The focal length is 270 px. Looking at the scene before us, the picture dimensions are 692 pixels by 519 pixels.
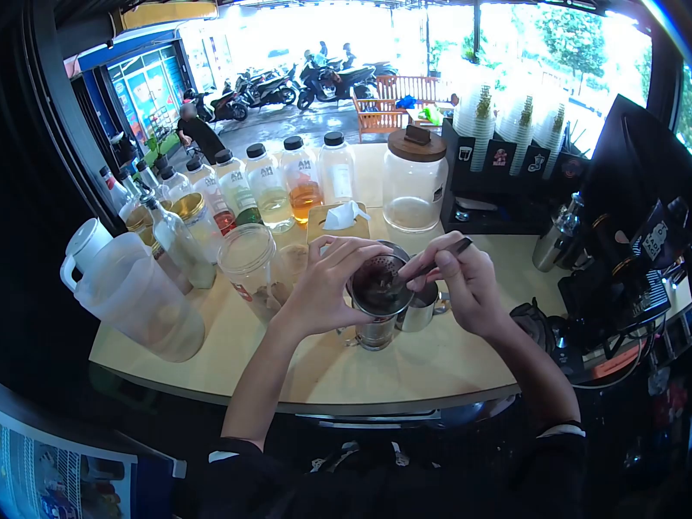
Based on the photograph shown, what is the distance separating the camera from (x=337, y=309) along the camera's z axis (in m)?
0.288

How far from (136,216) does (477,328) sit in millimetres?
802

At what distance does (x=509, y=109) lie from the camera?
1.420 ft

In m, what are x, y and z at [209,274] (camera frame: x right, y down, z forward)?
(-0.321, 0.034, 0.570)

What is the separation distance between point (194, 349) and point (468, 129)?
730mm

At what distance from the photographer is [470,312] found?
220 mm

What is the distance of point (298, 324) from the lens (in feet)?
0.938

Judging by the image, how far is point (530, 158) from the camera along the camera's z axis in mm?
459

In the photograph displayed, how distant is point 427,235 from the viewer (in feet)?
2.033

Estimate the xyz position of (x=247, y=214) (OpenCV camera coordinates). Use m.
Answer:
(-0.258, -0.119, 0.659)

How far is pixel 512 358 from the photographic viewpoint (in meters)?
0.235

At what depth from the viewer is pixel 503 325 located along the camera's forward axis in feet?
0.725

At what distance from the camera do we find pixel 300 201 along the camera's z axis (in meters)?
0.654

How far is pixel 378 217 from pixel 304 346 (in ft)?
1.213

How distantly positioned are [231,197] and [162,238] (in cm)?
22.9

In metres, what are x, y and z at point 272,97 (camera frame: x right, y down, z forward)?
(-1.696, -3.846, 5.279)
